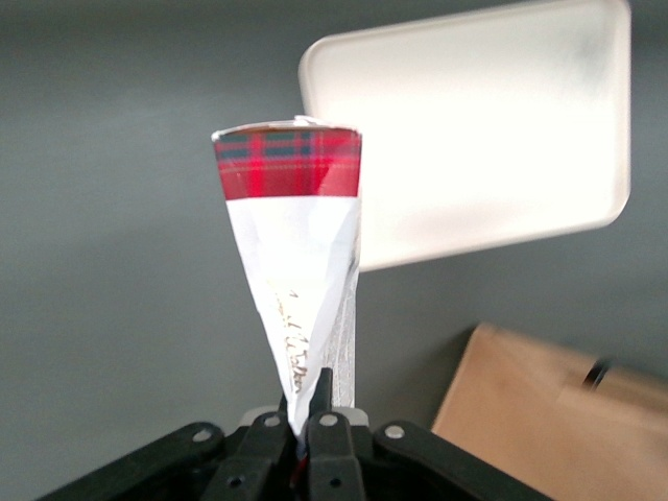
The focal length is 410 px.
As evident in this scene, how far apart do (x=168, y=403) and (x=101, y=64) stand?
1.393ft

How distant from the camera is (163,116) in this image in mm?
458

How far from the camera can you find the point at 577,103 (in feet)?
1.600

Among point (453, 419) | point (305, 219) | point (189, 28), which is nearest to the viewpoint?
point (305, 219)

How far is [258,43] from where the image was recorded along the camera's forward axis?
0.447 m

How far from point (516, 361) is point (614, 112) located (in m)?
0.330

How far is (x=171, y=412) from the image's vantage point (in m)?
0.550

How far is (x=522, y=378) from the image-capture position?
0.420m

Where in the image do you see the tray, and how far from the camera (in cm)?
[490, 135], 48.8 cm

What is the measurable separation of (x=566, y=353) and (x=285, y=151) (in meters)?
0.578

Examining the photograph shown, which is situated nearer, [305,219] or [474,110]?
[305,219]

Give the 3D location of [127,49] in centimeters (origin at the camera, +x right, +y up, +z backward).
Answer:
(-22.9, 22.6, -43.9)

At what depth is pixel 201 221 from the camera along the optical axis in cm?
49.0

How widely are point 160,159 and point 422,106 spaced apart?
312 mm

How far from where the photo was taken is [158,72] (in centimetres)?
44.7

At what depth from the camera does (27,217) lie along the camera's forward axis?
0.474 meters

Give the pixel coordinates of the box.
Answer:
(297,251)

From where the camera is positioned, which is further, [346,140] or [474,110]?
[474,110]

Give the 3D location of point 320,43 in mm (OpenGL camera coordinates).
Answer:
(-18, 238, -451)
